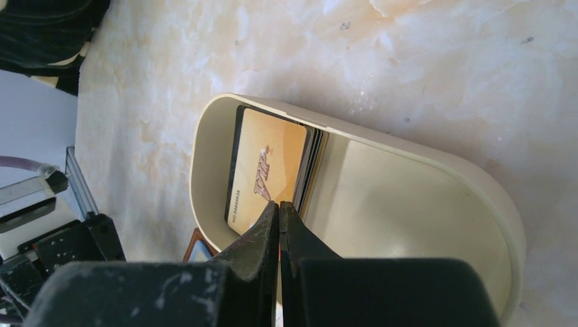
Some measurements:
**Question:** quick check: point column 185, row 89 or point column 234, row 74 closer to cam? Format: JSON
**Answer:** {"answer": "point column 234, row 74"}

**Question:** Is point column 488, row 131 more distant from the camera than 160 mm? Format: JSON
**Answer:** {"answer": false}

**Question:** Looking at this photo, is point column 504, row 181 or point column 77, row 181 farther from where the picture was taken? Format: JSON
**Answer:** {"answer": "point column 77, row 181"}

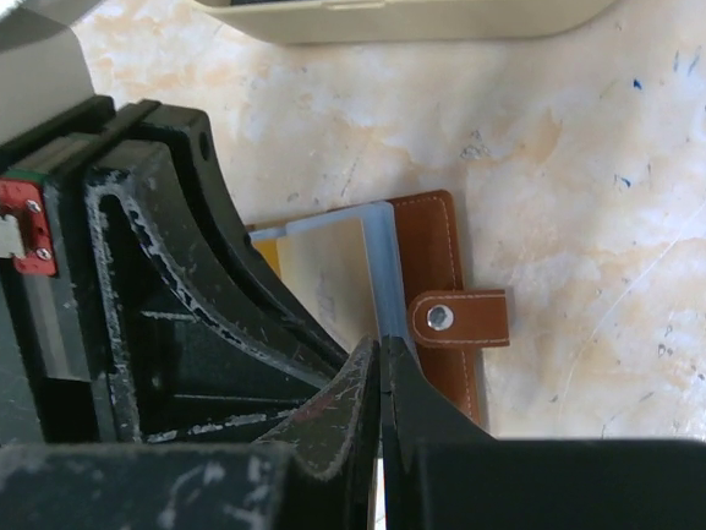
**Question:** quick check: point column 138, row 344 or point column 372, row 309 closer to cam? Format: JSON
**Answer:** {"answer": "point column 138, row 344"}

**Question:** Is point column 264, row 348 more distant from the camera than 200 mm? Format: JSON
**Answer:** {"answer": false}

**Question:** Looking at this photo, is point column 561, row 359 or point column 93, row 145 farther from where the picture was taken? Format: JSON
**Answer:** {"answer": "point column 561, row 359"}

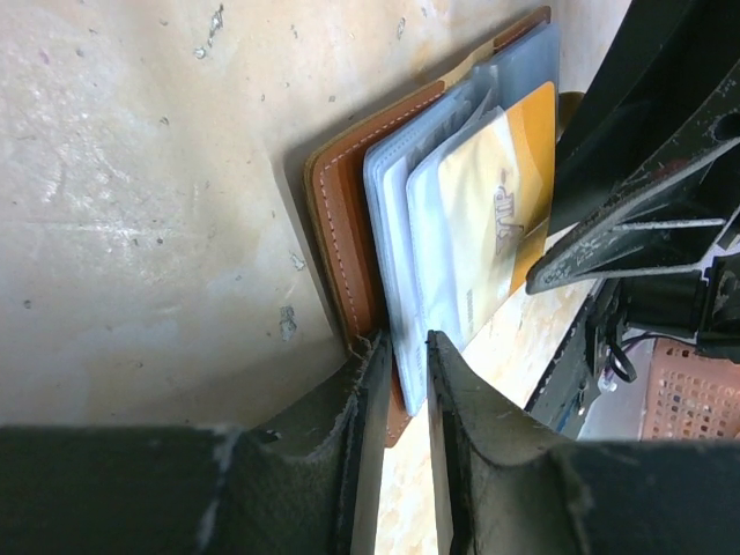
**Question:** quick check: point column 472, row 135 or point column 496, row 101 closer to cam? Format: JSON
**Answer:** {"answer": "point column 472, row 135"}

**Question:** Is point column 547, row 259 more distant from the camera than 100 mm? Format: JSON
**Answer:** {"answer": true}

**Question:** Looking at this photo, is point column 550, row 219 or point column 1, row 328 farther from where the picture was taken? Format: JSON
**Answer:** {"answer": "point column 550, row 219"}

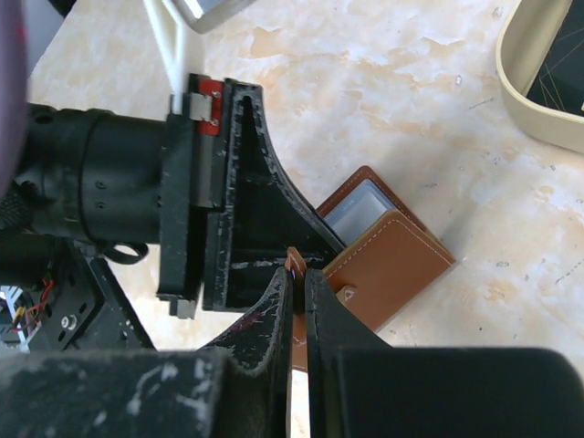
**Question:** quick check: point column 199, row 100 or point column 470, row 261 closer to cam? Format: JSON
**Answer:** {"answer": "point column 199, row 100"}

**Question:** Is point column 351, row 287 more distant from the camera than 90 mm? Format: JSON
**Answer:** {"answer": true}

**Question:** Looking at this photo, is point column 305, row 25 or point column 244, row 279 farther from where the picture was taken? Format: JSON
**Answer:** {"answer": "point column 305, row 25"}

